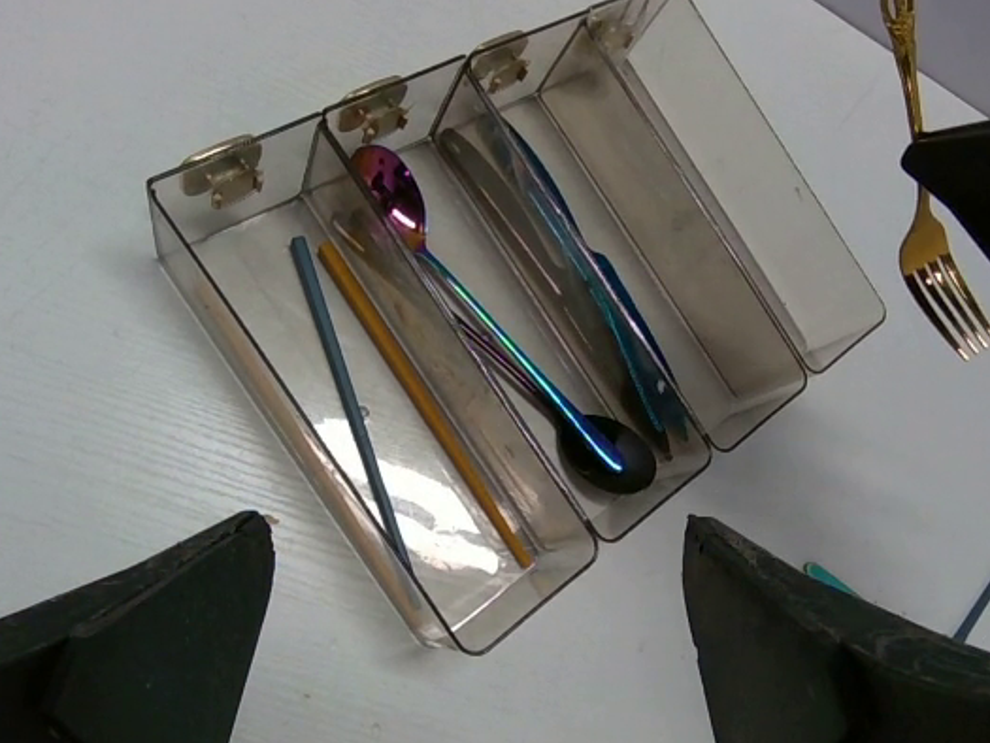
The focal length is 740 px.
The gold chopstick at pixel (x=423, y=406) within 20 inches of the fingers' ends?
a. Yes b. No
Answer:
a.
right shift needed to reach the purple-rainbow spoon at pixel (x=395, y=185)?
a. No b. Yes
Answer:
a.
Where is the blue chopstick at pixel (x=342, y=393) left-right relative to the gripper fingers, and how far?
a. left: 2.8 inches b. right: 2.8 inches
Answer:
a.
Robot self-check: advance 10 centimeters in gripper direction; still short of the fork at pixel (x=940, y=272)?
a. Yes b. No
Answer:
a.
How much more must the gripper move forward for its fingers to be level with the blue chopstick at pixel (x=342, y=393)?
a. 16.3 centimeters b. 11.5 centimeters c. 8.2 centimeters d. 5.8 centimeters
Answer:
a.
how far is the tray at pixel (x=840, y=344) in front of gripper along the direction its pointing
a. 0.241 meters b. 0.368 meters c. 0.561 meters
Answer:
a.
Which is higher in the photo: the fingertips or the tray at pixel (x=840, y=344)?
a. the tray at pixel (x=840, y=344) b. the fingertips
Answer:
a.
